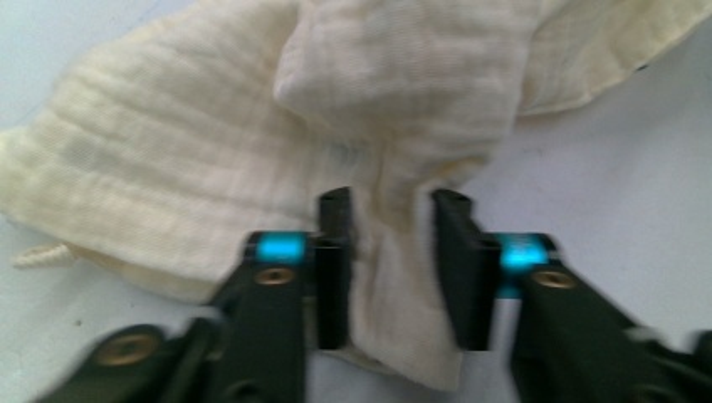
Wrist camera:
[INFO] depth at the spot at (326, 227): 7.7 centimeters
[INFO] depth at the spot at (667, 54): 14.7 centimeters
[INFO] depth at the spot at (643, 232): 11.3 centimeters
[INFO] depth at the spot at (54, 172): 9.8 centimeters
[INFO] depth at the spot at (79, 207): 9.6 centimeters
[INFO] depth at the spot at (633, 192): 12.0 centimeters
